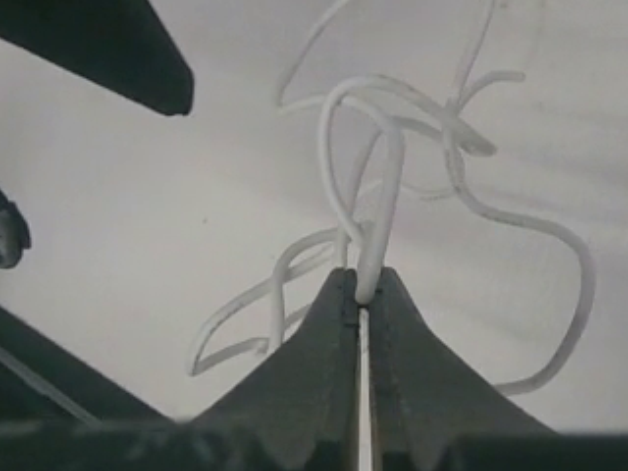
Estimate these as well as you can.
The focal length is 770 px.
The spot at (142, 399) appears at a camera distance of 16.8 in.
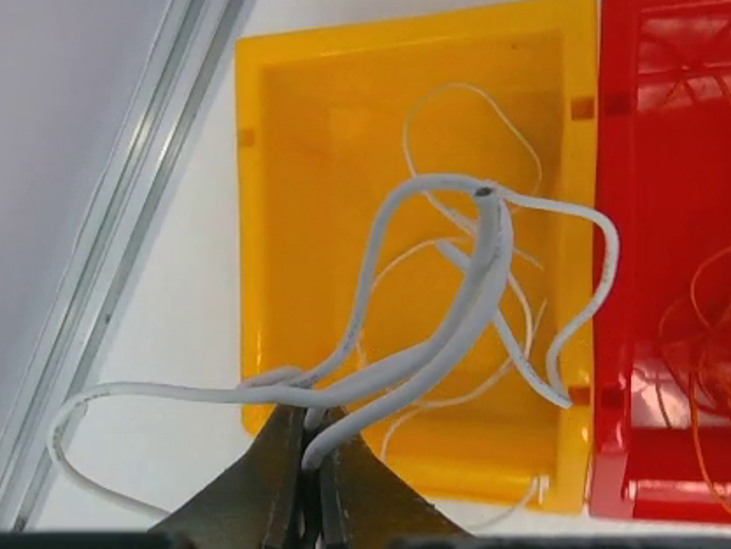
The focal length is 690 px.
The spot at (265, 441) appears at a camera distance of 4.4 in.
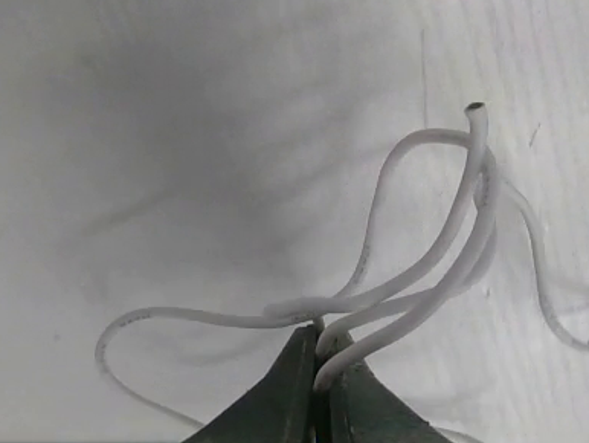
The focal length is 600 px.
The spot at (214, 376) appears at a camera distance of 7.2 in.
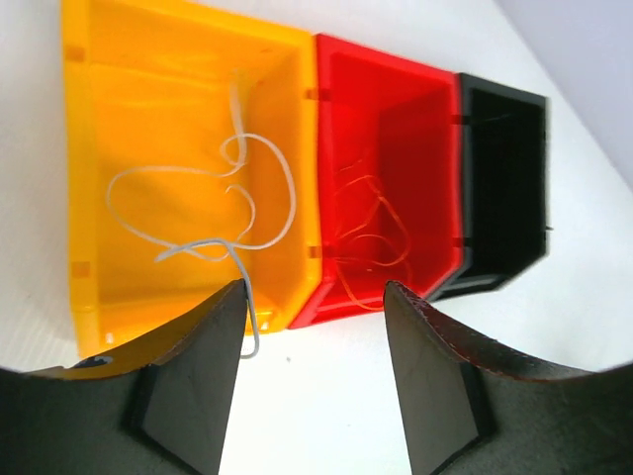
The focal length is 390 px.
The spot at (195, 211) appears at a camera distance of 10.1 in.
